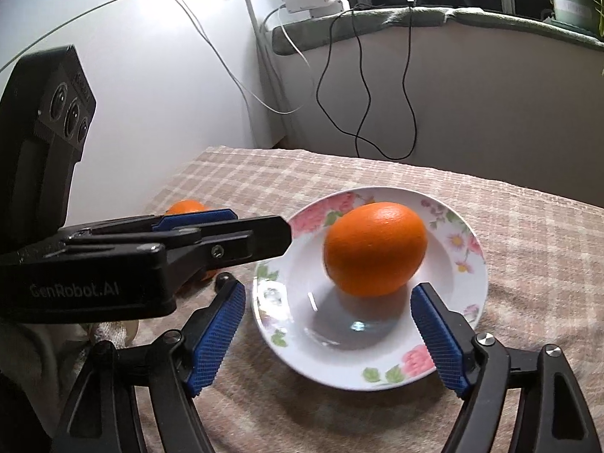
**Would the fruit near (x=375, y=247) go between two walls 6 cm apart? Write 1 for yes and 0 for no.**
0

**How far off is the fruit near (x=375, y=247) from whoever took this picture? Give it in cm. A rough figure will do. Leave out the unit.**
16

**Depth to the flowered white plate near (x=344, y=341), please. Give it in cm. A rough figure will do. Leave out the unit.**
17

